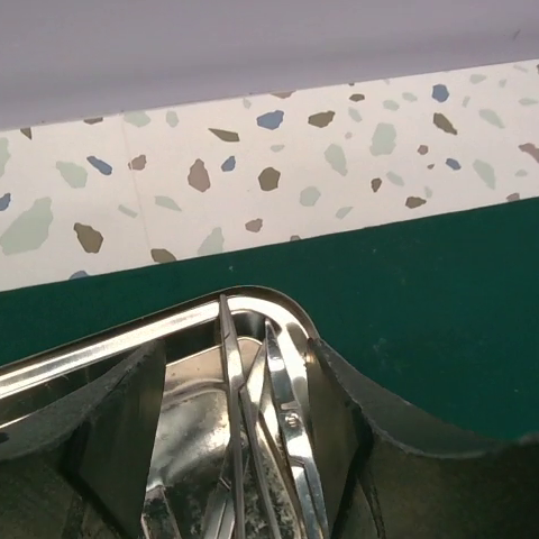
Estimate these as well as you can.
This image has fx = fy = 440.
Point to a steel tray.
(63, 365)
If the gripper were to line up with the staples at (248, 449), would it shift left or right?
This photo doesn't show any staples.
